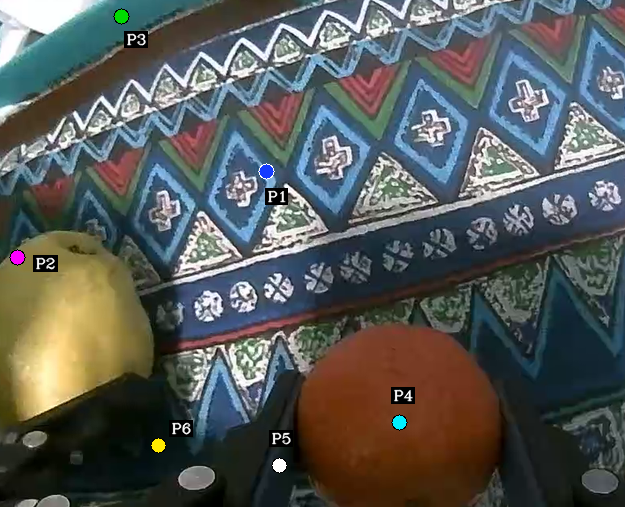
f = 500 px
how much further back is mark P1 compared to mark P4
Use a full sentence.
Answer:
From the viewpoint, mark P1 is farther than mark P4 by approximately 9.6 cm.
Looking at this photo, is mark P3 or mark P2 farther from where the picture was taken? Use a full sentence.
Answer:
Of mark P3 and mark P2, the one farther from the camera is mark P3.
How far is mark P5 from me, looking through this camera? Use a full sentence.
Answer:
Looking through the camera, mark P5 is about 9.0 cm away.
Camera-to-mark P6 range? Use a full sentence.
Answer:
In camera coordinates, mark P6 has a depth of 16.9 cm.
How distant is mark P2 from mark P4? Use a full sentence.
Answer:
The vector from mark P4 to mark P2 has a length of 13.1 cm.
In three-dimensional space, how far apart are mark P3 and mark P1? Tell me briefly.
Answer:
Straight-line distance, mark P3 to mark P1: 24.0 cm.
